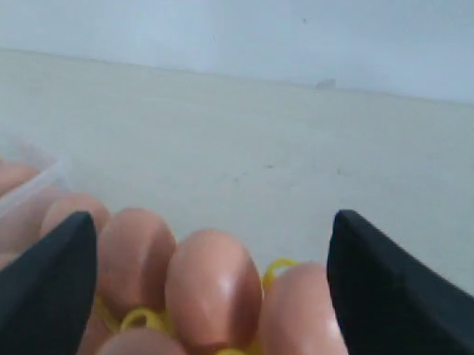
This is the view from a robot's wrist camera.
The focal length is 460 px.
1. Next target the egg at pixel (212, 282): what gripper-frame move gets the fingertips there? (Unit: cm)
The arm brings its fingertips to the egg at pixel (212, 282) by translating the gripper 0.0 cm to the right, 5.4 cm down and 5.0 cm forward.
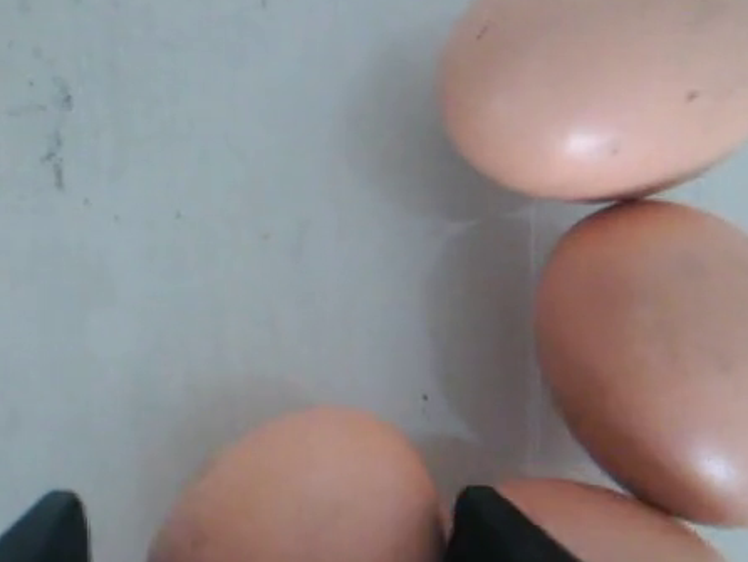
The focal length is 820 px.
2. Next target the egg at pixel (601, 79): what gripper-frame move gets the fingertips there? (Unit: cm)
The arm brings its fingertips to the egg at pixel (601, 79) by translating the gripper 4.8 cm to the right, 6.4 cm up and 2.3 cm forward.
